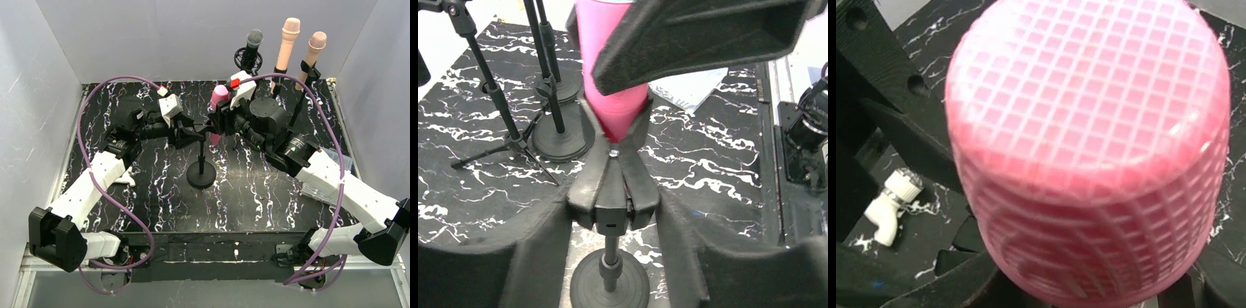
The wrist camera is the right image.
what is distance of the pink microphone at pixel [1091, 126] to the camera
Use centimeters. 5.7 cm
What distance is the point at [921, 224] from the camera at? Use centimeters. 55.7 cm
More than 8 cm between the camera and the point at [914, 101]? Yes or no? Yes
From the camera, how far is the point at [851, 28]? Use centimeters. 16.0 cm
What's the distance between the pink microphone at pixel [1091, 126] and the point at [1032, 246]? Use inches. 0.8 in
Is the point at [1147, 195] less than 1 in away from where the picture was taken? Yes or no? No
